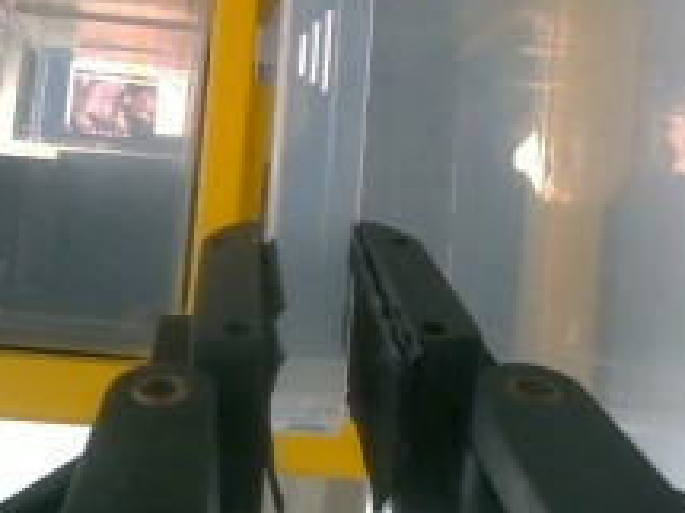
I need to know if the spot at 11,297 is closer than 4 in to the camera. Return a boolean.
false
Could you check if the spot at 310,84 is closer to the camera than 8 in? Return a boolean.
true
Measure the straight-line distance from the spot at 355,119 to the spot at 119,151. Use inches. Tell me briefly.
Approximately 4.7 in.
Estimate the distance between the camera and the spot at 119,151. Use inches. Tell me briefly.
Approximately 7.5 in.
What's the z-distance of the spot at 173,224 from the camera? Use inches. Tell me briefly.
Roughly 7.5 in.
Estimate the camera's range to the spot at 409,119. Use inches. Tell me briefly.
Somewhere near 7.4 in.
Taking depth into account, what's the distance between the spot at 11,297 and the spot at 173,224? Use inches. Tell me briefly.
Looks like 2.0 in.
